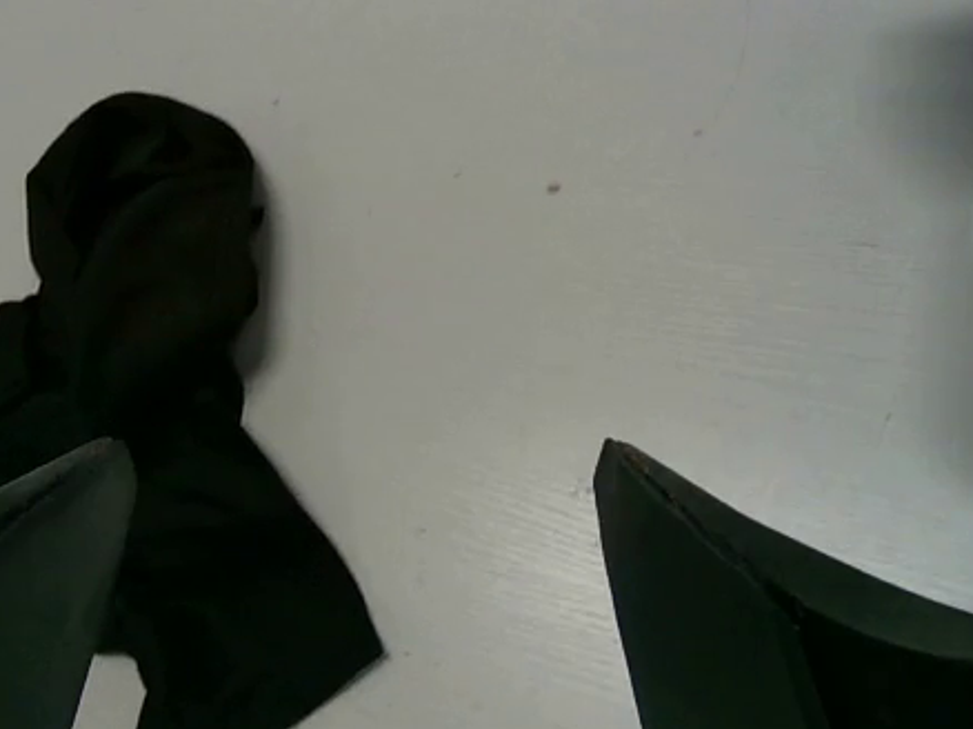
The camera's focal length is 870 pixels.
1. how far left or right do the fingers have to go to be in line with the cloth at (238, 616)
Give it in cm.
6.8 centimetres left
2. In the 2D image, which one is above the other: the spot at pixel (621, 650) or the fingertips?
the fingertips
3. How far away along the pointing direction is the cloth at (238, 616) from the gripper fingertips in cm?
approximately 7.8 centimetres
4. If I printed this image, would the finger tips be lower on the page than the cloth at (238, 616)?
no
